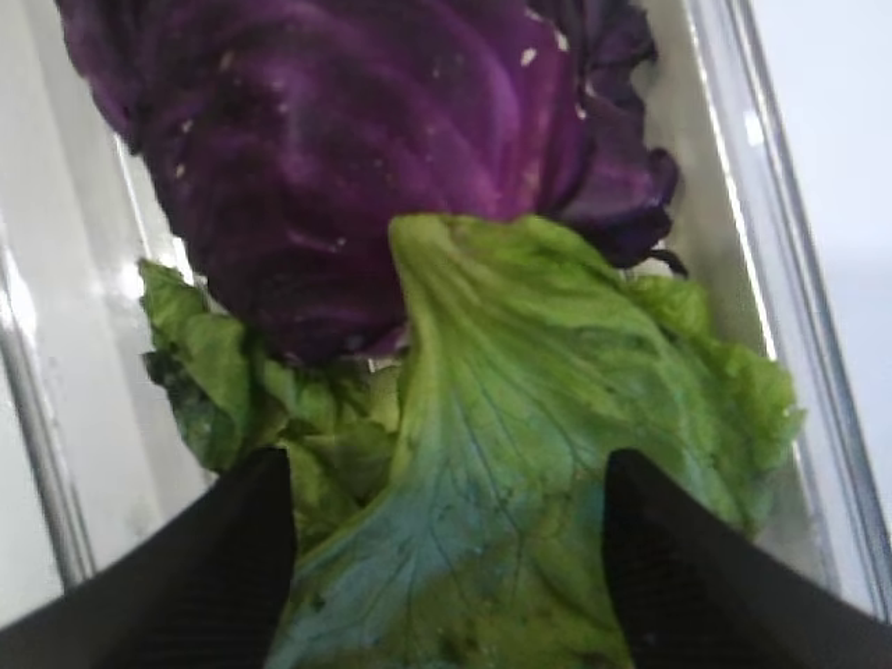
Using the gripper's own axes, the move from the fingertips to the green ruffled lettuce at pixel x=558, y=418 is twenty-two millimetres to the right, five millimetres up and twenty millimetres forward.
